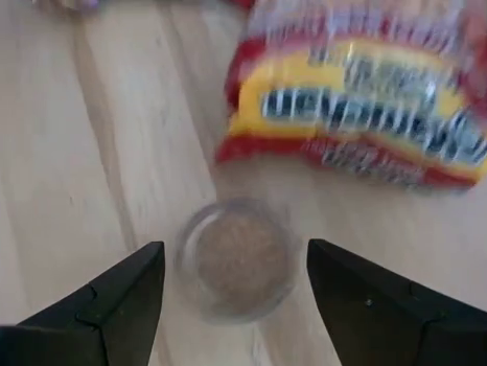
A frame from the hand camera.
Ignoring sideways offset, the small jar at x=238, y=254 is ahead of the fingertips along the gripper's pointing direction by 4.2 cm.
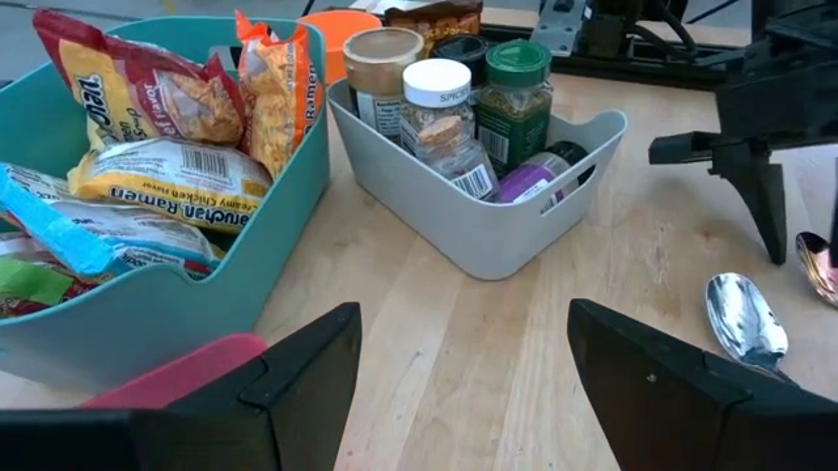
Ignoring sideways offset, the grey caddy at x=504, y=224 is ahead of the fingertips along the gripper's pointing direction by 13.8 cm.
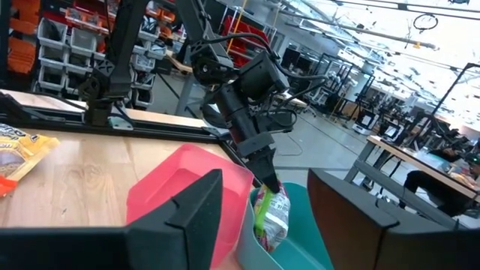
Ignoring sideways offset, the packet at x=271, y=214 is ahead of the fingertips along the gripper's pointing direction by 22.6 cm.
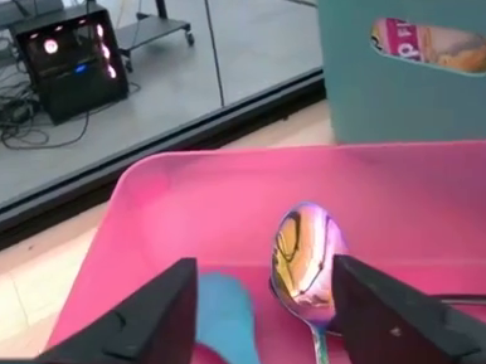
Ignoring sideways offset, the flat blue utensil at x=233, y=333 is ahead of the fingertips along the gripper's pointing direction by 5.0 cm.
